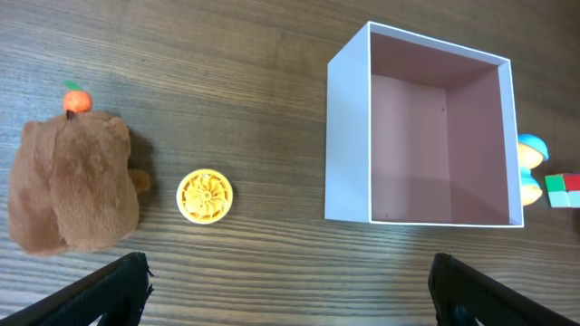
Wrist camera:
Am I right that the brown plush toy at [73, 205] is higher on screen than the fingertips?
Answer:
yes
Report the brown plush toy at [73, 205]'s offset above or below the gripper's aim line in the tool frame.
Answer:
3.8 centimetres down
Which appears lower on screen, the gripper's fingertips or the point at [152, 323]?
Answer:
the point at [152, 323]
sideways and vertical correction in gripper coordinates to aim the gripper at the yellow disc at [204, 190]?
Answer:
8.0 centimetres left, 7.0 centimetres down
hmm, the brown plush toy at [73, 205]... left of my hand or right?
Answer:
left
